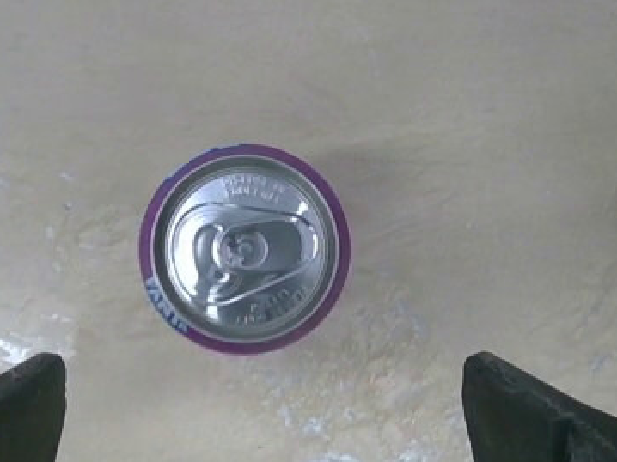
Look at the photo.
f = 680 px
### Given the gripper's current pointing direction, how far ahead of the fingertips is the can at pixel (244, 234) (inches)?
2.1 in more.

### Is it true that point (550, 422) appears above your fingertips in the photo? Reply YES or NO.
NO.

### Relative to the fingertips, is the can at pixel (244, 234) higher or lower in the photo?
The can at pixel (244, 234) is higher in the photo.

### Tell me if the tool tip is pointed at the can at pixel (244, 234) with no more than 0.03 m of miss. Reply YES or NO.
YES

